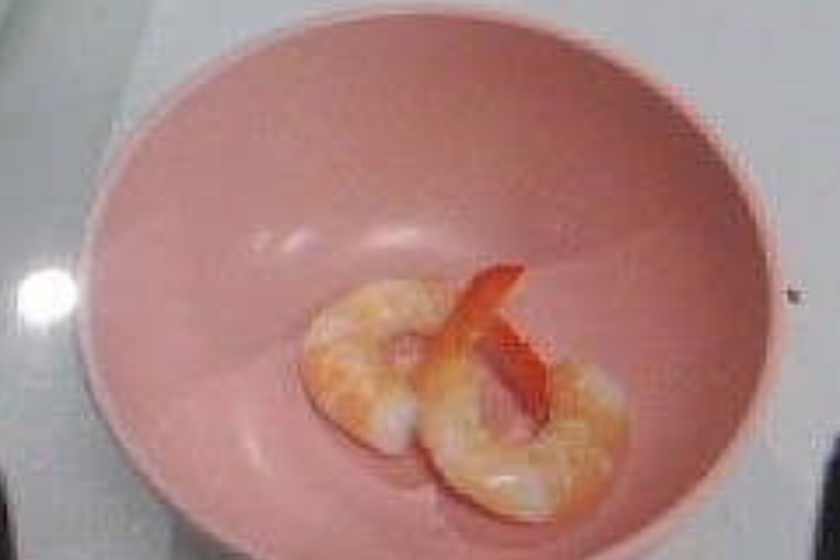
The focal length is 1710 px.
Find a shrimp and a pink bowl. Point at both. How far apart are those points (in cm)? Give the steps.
Shrimp: at (554, 474), depth ≈ 34.3 cm
Pink bowl: at (407, 138), depth ≈ 37.5 cm
Offset across the image ≈ 7.3 cm
Depth offset = 37.5 − 34.3 = 3.2 cm
Total distance = √(offset across the image² + depth offset²) = √(7.3² + 3.2²) = 8.0 cm
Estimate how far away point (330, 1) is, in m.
0.446
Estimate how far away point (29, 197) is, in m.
0.406
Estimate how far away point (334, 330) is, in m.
0.368
